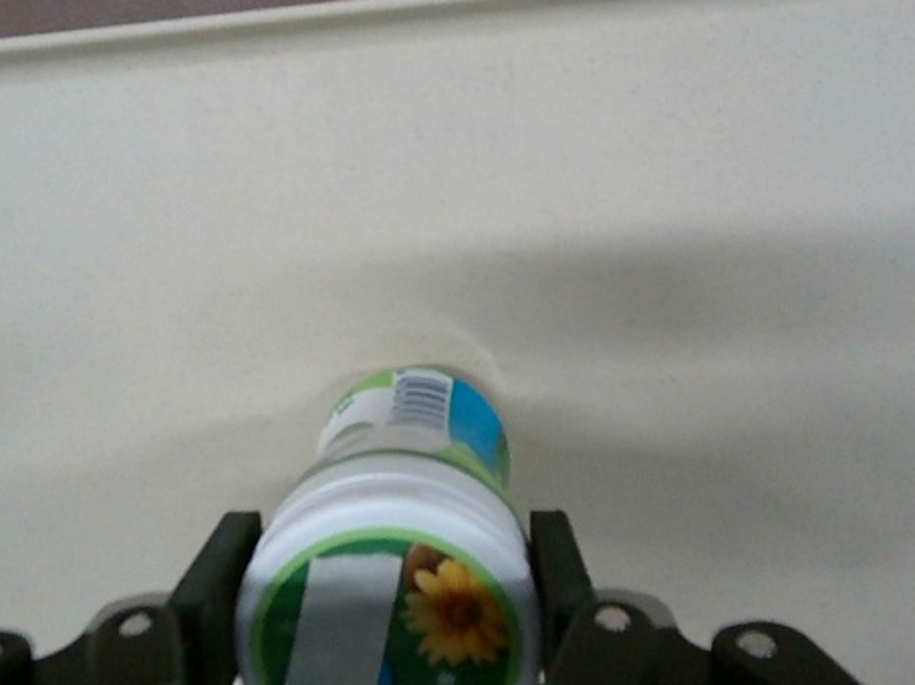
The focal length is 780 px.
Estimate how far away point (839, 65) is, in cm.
20.3
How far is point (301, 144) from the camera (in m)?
0.209
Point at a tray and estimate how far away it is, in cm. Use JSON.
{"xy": [740, 220], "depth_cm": 20.9}
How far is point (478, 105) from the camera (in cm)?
20.6
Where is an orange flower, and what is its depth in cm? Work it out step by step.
Pixel: (458, 615)
Opposite edges: (435, 570), (471, 660)
Apparent size = √((471 − 435)² + (660 − 570)²) = 97 px
True size ≈ 1.7 cm
Depth = focal length × true size / apparent size = 780 × 1.7 / 97 = 13.7 cm
